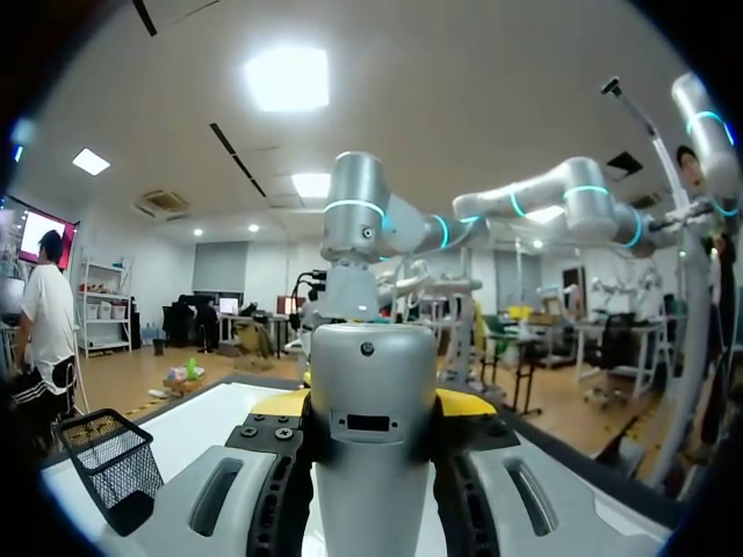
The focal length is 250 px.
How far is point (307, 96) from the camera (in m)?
1.46
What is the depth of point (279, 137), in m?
2.00
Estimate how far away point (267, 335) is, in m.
3.24
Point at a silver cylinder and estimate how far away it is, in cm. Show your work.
Location: (360, 192)
Endpoints: (327, 203), (383, 213)
Apparent size = √((383 − 327)² + (213 − 203)²) = 57 px
Physical size ≈ 9.1 cm
Depth = focal length × physical size ÷ apparent size = 250 × 9.1 ÷ 57 = 39.9 cm
